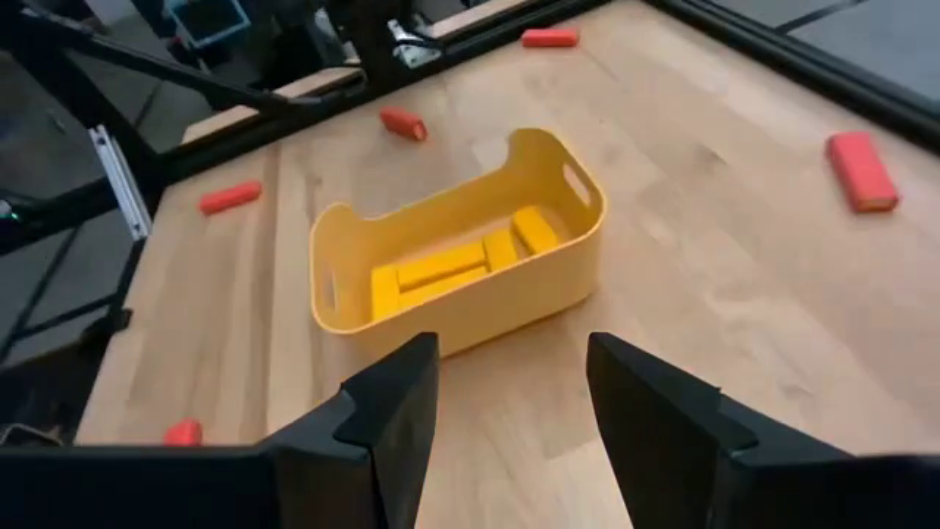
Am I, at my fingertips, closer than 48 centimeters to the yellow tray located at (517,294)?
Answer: yes
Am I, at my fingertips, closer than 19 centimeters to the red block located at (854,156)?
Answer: no
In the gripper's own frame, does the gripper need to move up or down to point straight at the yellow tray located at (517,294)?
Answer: down
